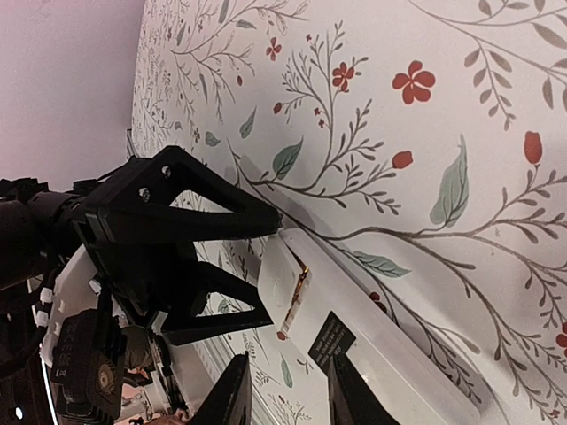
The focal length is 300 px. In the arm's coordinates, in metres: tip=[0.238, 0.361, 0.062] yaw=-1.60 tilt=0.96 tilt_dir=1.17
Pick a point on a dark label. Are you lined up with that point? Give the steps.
Dark label: at (335, 338)
Spot straight below the gripper: (357, 332)
Gap right in the image ≈ -0.013 m
Gap up in the image ≈ -0.009 m
Image right, in the arm's axes = (cos(yaw), sin(yaw)) = (cos(-1.60), sin(-1.60)) = (-0.029, -1.000)
Image up, in the arm's axes = (-sin(yaw), cos(yaw)) = (1.000, -0.029)
Move = gap right · image right + gap up · image up = -0.013 · (-0.029, -1.000) + (-0.009) · (1.000, -0.029) = (-0.009, 0.013) m
Target = tip + move = (0.238, 0.361) + (-0.009, 0.013) = (0.229, 0.374) m
Length of the move = √((-0.009)² + 0.013²) = 0.016 m
Lined up (within 0.02 m)? 0.016 < 0.02, so yes
